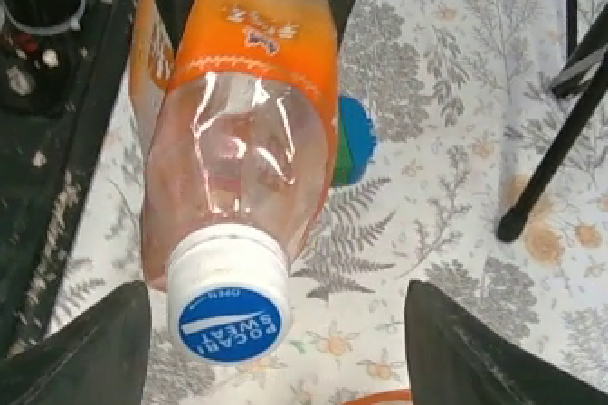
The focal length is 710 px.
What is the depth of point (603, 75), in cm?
45.0
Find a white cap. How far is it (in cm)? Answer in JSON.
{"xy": [230, 315], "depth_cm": 16.6}
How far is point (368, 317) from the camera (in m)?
0.51
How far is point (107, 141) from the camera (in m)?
0.56
